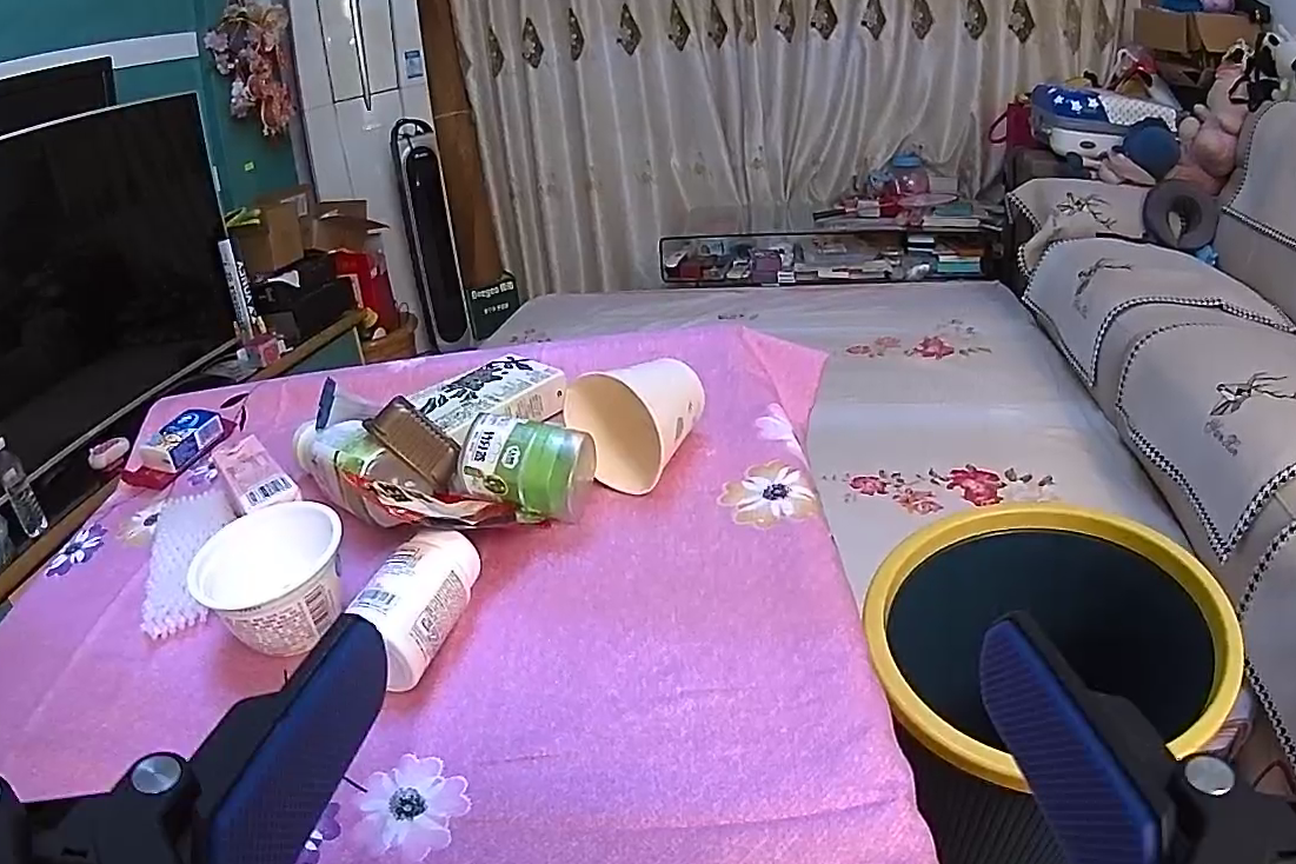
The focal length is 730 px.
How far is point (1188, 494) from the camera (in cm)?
99.2
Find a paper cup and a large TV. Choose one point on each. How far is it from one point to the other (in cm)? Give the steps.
Paper cup: at (639, 412), depth ≈ 43.0 cm
Large TV: at (90, 290), depth ≈ 147.3 cm
Difference in the image plane ≈ 164.0 cm
Depth difference = 147.3 − 43.0 = 104.3 cm
Distance = √(difference in the image plane² + depth difference²) = √(164.0² + 104.3²) = 194.4 cm
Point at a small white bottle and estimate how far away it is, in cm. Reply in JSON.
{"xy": [417, 593], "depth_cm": 31.7}
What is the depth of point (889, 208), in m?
2.63
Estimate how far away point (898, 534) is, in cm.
122.0
